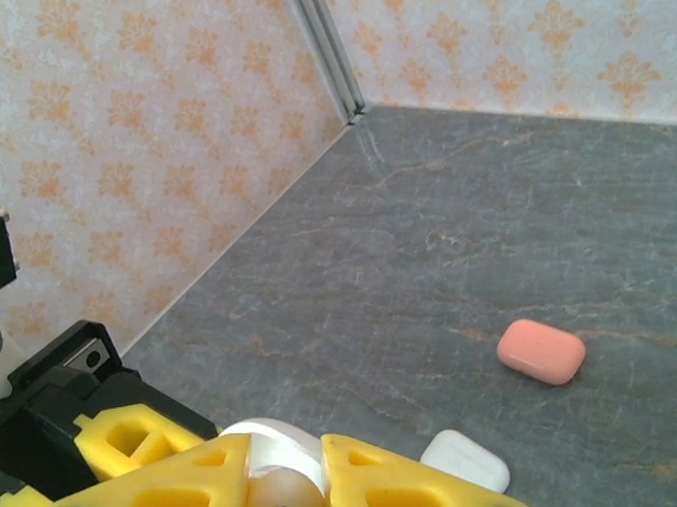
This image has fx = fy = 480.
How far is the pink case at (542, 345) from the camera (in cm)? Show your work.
Real span ≈ 4.3 cm
Opposite edges: (531, 375), (551, 326)
Apparent span = √((551 − 531)² + (375 − 326)²) = 53 px
Distance from the camera = focal length × real span ÷ apparent span = 480 × 4.3 ÷ 53 = 38.9 cm
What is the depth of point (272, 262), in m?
0.638
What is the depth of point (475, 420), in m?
0.383
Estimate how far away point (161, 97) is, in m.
0.666
